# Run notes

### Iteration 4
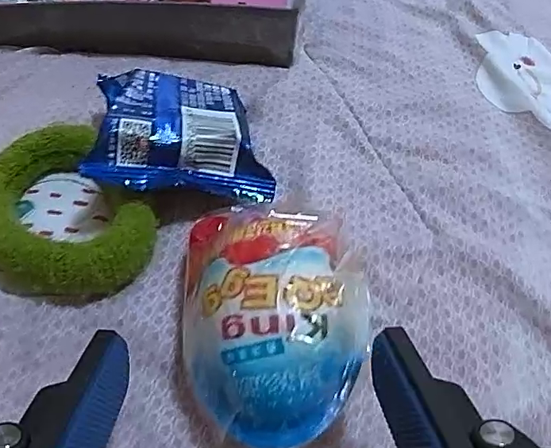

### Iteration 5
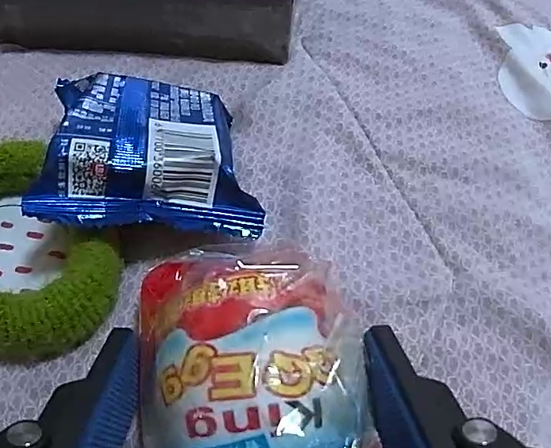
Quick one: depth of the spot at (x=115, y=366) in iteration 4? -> about 110 mm
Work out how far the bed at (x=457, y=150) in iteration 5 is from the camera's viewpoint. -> about 179 mm
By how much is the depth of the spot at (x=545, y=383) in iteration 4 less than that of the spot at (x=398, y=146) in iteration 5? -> 37 mm
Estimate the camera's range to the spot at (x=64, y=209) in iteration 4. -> about 179 mm
